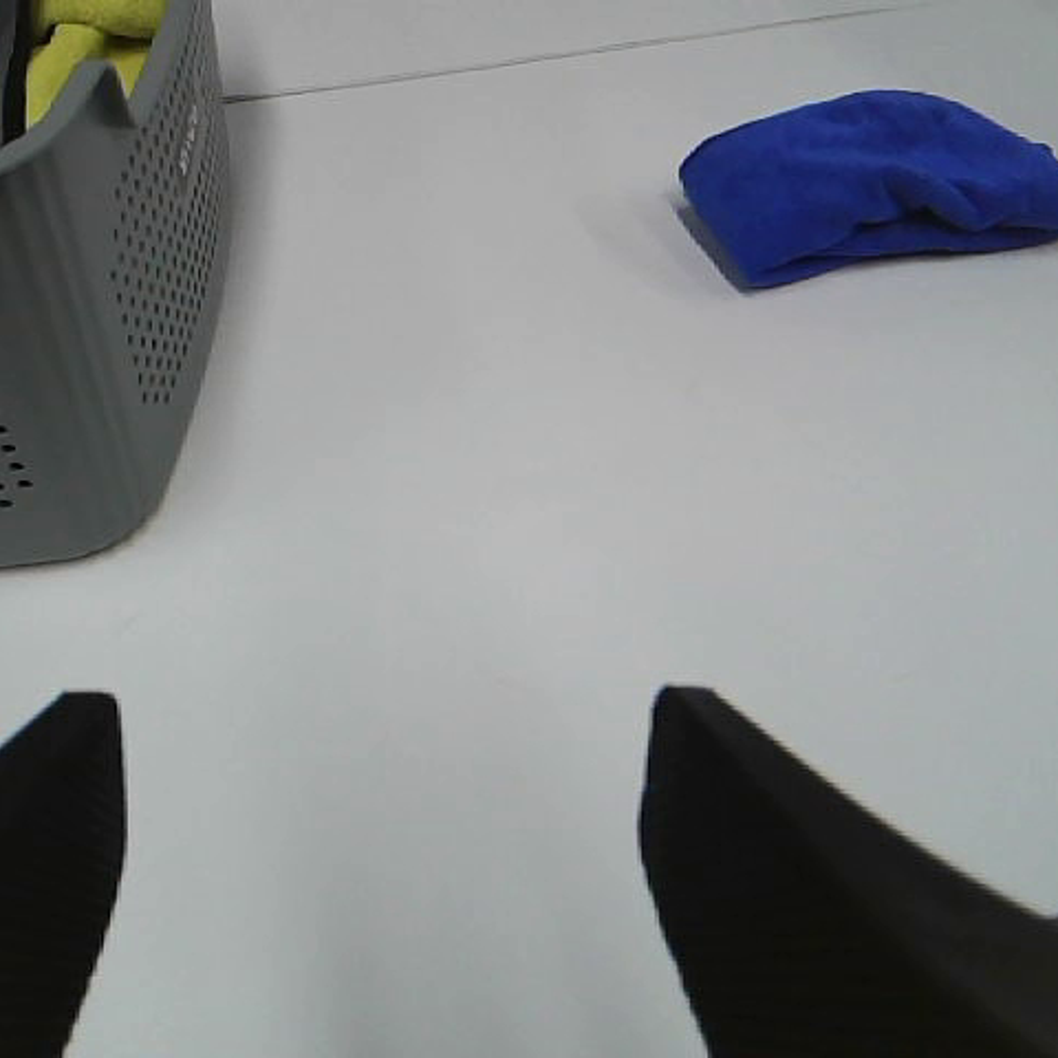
the towel seen at x=814, y=188 to the yellow-green cloth seen at x=73, y=42 dist:
35.4 cm.
the towel seen at x=814, y=188 width (real):
8.6 cm.
the yellow-green cloth seen at x=73, y=42 depth from viewpoint:
49.5 cm.
